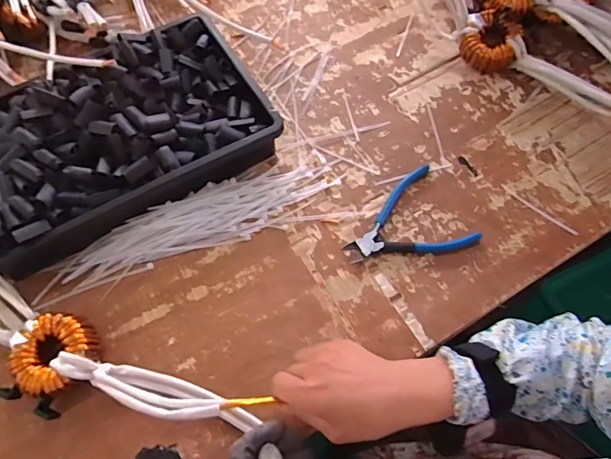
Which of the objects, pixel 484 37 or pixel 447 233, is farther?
pixel 484 37

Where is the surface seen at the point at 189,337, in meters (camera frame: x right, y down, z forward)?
(-0.122, 0.114, 0.460)

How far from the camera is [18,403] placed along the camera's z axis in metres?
0.43

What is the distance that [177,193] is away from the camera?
1.678ft

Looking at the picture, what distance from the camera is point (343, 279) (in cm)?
47.9

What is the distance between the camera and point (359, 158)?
552mm

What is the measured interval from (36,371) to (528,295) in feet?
2.56

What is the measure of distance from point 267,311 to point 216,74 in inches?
12.35

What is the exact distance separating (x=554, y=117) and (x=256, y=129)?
1.234ft

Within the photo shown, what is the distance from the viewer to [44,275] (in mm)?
501

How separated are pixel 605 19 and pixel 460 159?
0.24 m

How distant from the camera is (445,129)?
0.56 meters

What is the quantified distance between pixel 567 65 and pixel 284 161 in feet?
1.35

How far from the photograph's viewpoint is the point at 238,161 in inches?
20.97

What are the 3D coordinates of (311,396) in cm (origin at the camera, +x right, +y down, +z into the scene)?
(0.5, 13.4, 34.9)

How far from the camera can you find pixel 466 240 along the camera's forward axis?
0.48 m

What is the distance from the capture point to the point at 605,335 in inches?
14.42

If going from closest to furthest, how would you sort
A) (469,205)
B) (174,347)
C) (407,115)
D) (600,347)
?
(600,347) → (174,347) → (469,205) → (407,115)

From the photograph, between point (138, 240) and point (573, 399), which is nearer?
point (573, 399)

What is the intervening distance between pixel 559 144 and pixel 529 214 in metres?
0.12

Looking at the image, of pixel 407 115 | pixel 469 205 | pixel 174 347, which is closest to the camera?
pixel 174 347

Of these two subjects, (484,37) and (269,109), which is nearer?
(269,109)

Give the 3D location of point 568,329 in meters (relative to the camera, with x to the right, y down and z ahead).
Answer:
(0.232, 0.087, 0.381)
